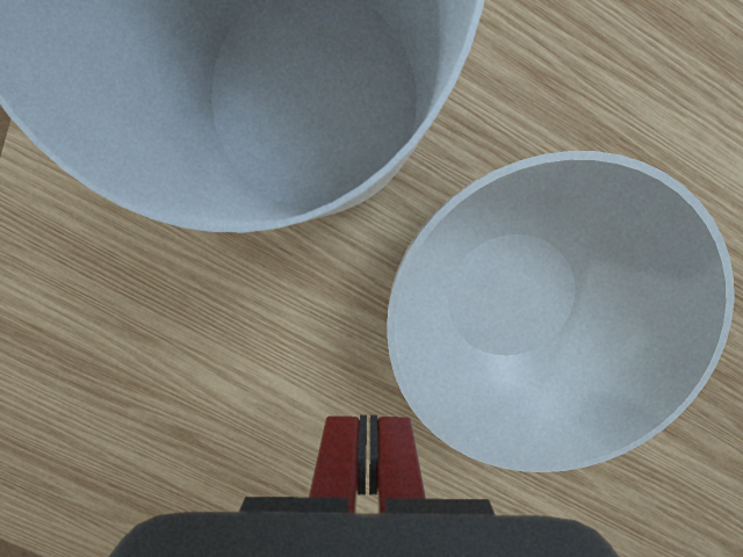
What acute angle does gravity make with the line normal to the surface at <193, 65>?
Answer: Approximately 89°
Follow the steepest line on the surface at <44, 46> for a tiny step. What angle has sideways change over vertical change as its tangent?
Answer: Approximately 0°
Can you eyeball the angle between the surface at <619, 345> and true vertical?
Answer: Approximately 40°
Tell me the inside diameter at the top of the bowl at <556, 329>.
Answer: Approximately 0.117 meters
